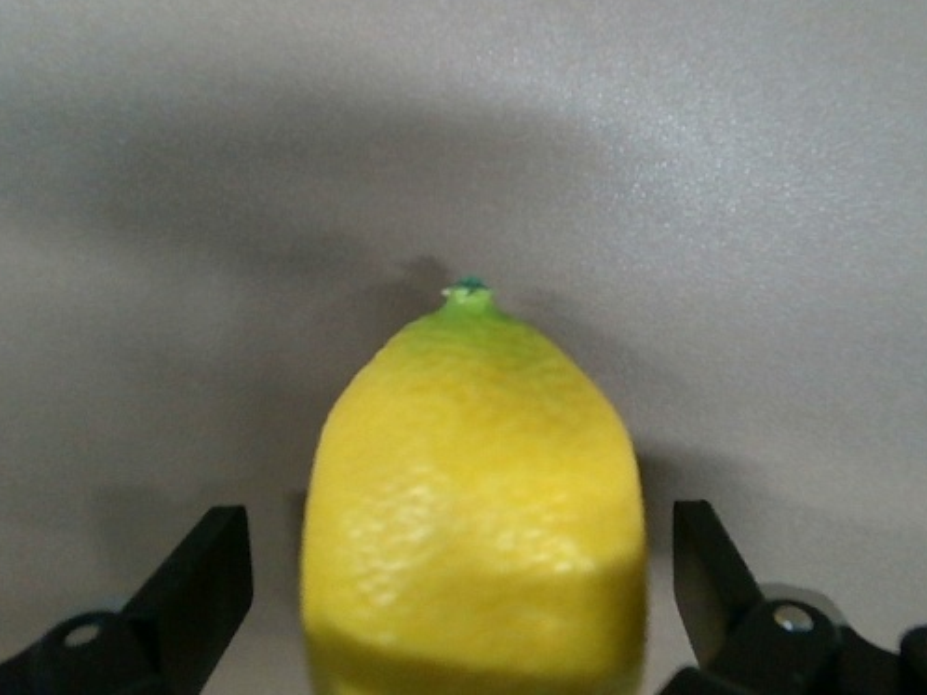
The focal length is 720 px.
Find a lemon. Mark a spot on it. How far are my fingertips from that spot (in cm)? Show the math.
Where the fingertips would meet: at (463, 513), depth ≈ 16.4 cm
Lemon: at (475, 554), depth ≈ 9.9 cm
Forward = object depth - fingertip depth = 9.9 - 16.4 = -6.5 cm
Right of the fingertips ≈ 0.6 cm
Down from the fingertips ≈ -1.8 cm
Total distance = √(forward² + right² + down²) = √((-6.5)² + 0.6² + (-1.8)²) = 6.8 cm
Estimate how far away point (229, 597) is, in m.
0.14
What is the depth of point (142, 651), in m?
0.10
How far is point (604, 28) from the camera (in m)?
0.15
